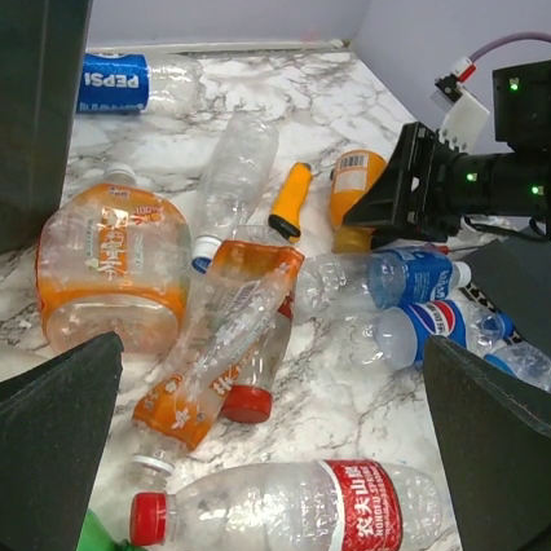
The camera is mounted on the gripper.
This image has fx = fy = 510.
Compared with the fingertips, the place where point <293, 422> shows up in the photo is lower.
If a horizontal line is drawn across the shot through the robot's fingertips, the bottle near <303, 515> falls below it.
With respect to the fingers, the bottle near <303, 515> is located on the right.
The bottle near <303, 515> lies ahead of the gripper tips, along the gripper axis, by 19 mm.
